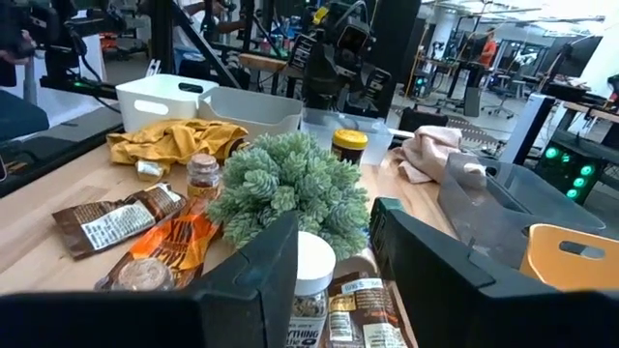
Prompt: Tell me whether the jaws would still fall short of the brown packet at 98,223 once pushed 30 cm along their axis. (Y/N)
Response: N

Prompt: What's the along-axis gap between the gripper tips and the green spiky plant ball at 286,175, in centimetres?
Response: About 14.6 cm along the axis.

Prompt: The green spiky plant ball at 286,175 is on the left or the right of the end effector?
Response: The answer is left.

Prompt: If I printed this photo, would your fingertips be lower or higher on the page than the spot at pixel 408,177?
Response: In the photo, the fingertips appear lower than the spot at pixel 408,177.

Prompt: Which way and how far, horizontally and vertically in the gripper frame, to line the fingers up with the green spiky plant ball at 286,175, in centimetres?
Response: Move the gripper 2.7 cm left and 3.6 cm down.

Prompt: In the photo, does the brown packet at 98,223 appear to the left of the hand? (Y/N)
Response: Y

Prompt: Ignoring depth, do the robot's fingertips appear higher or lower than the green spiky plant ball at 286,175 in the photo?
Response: In the photo, the robot's fingertips appear lower than the green spiky plant ball at 286,175.

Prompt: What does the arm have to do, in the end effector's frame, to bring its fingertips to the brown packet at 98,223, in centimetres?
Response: The fingertips will meet the brown packet at 98,223 after a gripper-frame move of 23.2 cm left, 11.0 cm down and 19.6 cm forward.

